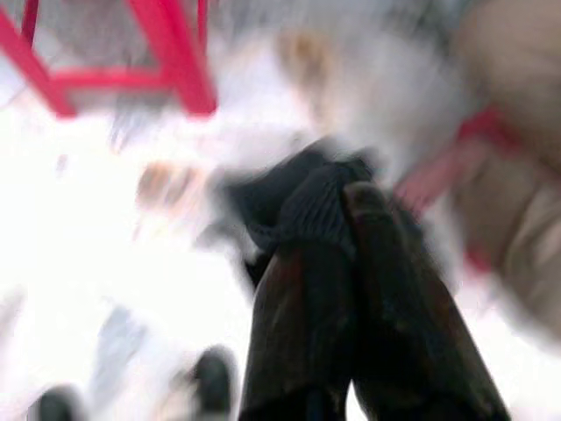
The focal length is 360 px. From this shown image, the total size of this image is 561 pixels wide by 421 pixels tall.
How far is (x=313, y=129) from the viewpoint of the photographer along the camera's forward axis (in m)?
0.79

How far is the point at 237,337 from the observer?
26.22 inches

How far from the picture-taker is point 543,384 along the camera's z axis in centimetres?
69.6

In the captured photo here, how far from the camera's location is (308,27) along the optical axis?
33.12 inches

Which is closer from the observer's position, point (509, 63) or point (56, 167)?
point (509, 63)

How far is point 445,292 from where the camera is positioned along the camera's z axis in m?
0.06

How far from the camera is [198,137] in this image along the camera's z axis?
748 millimetres

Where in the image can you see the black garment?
[303, 201]

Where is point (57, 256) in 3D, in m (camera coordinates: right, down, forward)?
(-0.431, 0.093, 0.682)

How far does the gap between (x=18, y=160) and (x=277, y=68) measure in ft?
1.88

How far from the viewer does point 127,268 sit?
68.4 cm

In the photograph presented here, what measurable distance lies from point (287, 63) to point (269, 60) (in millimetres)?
40

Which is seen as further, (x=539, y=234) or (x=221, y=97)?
(x=221, y=97)

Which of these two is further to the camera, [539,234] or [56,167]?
[56,167]

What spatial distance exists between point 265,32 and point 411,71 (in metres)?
0.36

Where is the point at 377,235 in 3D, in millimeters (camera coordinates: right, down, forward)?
(18, 5, 65)

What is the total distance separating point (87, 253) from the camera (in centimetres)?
68.6

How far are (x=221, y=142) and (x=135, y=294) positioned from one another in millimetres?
344
